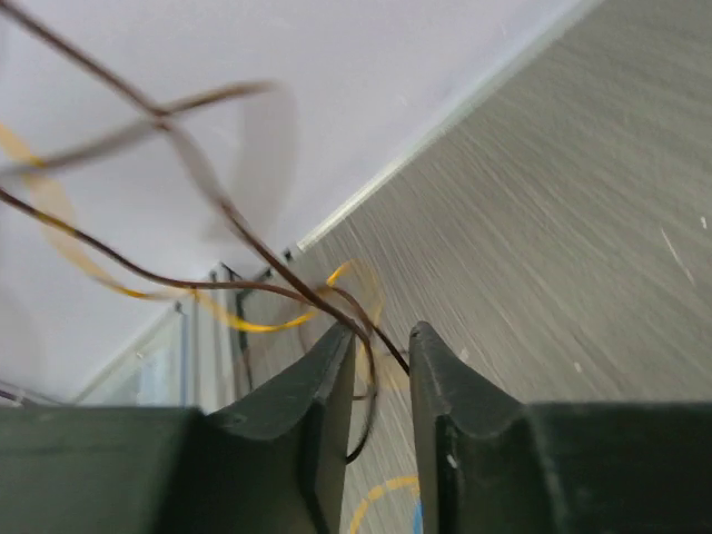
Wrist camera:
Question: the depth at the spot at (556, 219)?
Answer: I'd estimate 12.0in.

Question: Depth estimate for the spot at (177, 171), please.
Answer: 19.8in from the camera.

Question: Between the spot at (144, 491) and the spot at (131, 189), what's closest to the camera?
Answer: Looks like the spot at (144, 491).

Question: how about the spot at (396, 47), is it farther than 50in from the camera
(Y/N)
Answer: N

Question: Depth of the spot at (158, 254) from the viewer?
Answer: Maybe 21.6in.

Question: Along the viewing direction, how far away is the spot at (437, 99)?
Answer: The spot at (437, 99) sits about 20.7in away.

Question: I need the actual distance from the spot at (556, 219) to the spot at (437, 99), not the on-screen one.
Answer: Roughly 10.7in in a straight line.

